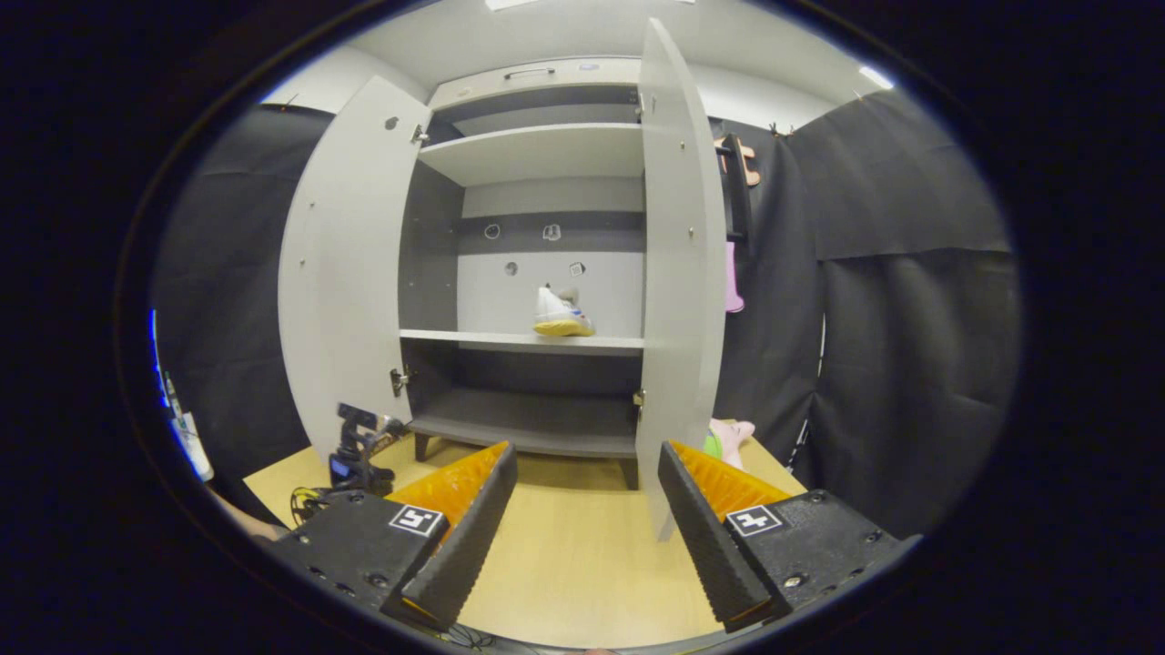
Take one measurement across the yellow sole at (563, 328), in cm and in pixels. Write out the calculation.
Real size: about 7.6 cm
Opposite edges: (534, 328), (585, 328)
Size in the image = 585 - 534 = 51 px
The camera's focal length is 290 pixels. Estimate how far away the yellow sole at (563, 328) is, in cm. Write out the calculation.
Depth = focal length * real size / size in the image = 290 * 7.6 / 51 = 43.2 cm
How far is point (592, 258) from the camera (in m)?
0.700
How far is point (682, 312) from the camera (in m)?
0.245
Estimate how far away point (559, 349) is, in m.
0.711
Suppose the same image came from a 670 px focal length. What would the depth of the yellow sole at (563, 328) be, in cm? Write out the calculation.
Depth = focal length * real size / size in the image = 670 * 7.6 / 51 = 99.8 cm
